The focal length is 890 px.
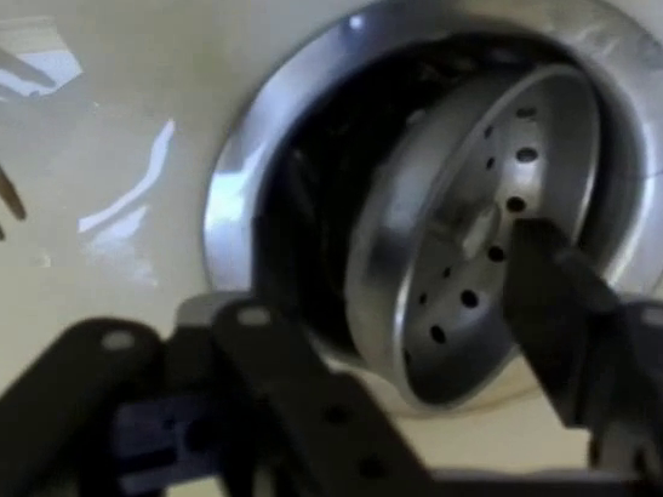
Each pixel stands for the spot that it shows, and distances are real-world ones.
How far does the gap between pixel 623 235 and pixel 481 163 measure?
42 mm

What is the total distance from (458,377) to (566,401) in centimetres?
7.6

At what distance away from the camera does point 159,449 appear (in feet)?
0.385

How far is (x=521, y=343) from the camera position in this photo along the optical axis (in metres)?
0.167

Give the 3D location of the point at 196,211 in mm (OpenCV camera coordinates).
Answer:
(-29, -8, 186)

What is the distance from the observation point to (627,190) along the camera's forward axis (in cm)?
20.9

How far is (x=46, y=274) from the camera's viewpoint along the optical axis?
0.187 meters

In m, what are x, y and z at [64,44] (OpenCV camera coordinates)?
(-0.050, -0.038, 0.160)

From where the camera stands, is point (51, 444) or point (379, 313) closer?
point (51, 444)

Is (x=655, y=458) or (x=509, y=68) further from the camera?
(x=509, y=68)

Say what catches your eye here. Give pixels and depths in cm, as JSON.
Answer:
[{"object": "metal strainer basket", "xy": [444, 278], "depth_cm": 21.3}]

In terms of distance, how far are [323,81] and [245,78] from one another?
16mm

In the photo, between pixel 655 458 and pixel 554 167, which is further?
pixel 554 167

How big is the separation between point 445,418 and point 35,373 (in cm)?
14.2

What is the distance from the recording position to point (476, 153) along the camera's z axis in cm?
19.3

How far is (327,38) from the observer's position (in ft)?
0.561

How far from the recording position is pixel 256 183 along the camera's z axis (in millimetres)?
186

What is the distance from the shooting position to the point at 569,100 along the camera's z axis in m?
0.193
